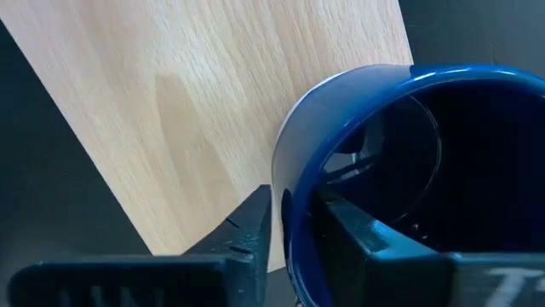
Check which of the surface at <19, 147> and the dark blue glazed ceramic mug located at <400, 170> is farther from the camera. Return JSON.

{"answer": "surface at <19, 147>"}

